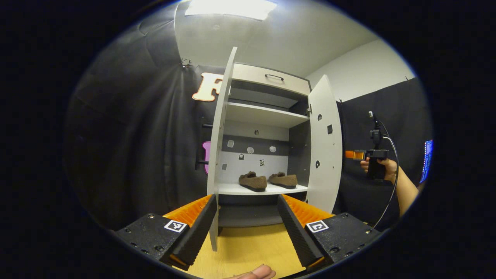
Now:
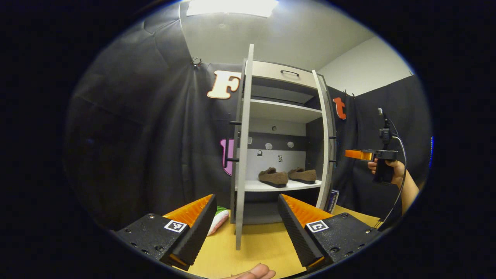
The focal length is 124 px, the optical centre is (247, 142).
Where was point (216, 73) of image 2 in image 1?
[203, 75]
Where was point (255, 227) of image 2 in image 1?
[236, 230]
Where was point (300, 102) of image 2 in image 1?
[284, 106]
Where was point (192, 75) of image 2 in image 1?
[179, 77]
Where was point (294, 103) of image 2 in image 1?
[278, 107]
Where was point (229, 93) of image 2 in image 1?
[213, 96]
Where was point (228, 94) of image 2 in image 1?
[212, 97]
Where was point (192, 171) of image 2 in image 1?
[174, 173]
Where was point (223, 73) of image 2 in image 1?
[209, 75]
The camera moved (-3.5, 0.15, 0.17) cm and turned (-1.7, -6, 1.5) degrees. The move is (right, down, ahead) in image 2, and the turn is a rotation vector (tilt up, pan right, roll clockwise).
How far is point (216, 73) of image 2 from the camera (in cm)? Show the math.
Match in image 1: (203, 75)
Lens distortion: too large to triangulate
Estimated depth ≈ 85.9 cm
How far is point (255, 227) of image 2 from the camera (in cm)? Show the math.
Match in image 1: (236, 230)
Lens distortion: too large to triangulate
Estimated depth ≈ 50.9 cm
